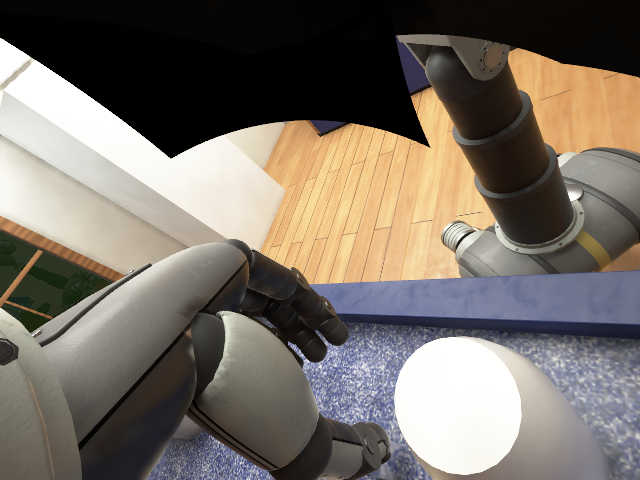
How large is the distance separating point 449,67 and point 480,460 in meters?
0.547

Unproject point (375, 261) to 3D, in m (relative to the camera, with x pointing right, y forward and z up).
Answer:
(0.325, 1.970, -0.126)

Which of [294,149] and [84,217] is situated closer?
[84,217]

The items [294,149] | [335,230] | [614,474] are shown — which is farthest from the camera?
[294,149]

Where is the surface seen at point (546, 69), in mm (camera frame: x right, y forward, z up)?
(1290, 1914, 971)

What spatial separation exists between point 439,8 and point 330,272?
2168 millimetres

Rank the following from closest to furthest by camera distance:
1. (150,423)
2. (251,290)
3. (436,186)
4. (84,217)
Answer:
(150,423) → (251,290) → (436,186) → (84,217)

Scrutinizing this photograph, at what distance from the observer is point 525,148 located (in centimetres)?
63.3

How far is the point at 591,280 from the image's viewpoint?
36.5cm

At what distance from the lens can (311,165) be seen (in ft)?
10.345

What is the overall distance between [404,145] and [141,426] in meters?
2.521

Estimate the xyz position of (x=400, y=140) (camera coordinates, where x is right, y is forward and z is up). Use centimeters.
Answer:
(58.8, 245.5, 72.6)

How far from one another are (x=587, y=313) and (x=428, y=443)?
26.1 centimetres

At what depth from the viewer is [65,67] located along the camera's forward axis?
16 millimetres

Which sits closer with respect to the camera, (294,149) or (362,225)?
(362,225)

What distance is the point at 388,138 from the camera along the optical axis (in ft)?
8.427

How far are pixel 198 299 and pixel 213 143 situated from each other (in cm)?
285.7

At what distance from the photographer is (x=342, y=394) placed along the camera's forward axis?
0.533 metres

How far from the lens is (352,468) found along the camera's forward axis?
98 mm

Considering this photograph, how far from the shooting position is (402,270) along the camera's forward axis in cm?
180.7

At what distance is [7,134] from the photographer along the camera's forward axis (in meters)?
2.232

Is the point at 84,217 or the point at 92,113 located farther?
the point at 84,217

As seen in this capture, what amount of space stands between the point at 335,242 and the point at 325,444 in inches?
87.49
